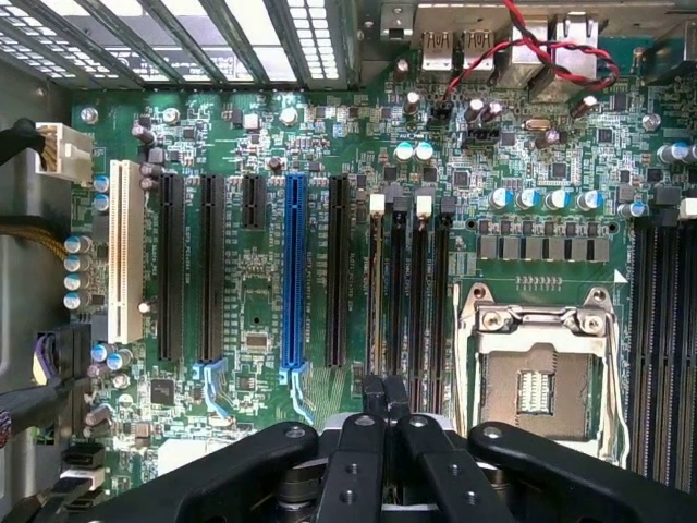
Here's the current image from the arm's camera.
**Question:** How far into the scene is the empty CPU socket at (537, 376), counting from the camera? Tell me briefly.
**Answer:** 0.201 m, roughly.

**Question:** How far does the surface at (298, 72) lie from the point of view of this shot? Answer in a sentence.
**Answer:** The camera is 0.187 m from the surface at (298, 72).

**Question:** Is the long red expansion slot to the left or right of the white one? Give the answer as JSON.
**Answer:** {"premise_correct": false, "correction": "The brightly coloured long slot is blue, not red", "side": "right"}

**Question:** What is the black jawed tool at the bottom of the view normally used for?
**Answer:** Gripping and holding objects

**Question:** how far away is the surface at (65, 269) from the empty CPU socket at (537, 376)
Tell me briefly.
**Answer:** Around 0.238 m.

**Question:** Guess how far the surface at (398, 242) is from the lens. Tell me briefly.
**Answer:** 0.202 m, roughly.

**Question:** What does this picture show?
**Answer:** A black robot gripper reaches over a green computer motherboard with expansion slots, memory slots and a processor socket, mounted inside a metal case.

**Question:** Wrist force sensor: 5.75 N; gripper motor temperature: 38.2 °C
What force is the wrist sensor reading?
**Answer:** The wrist force sensor reads 5.75 N.

